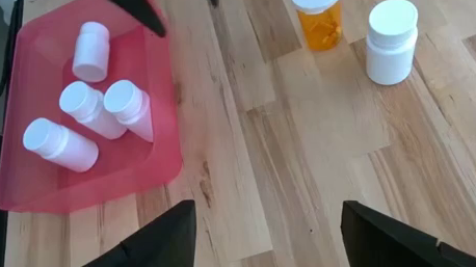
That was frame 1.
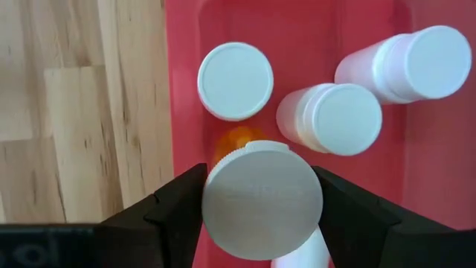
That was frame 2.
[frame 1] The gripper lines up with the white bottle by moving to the right.
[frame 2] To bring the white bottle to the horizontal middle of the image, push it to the left.
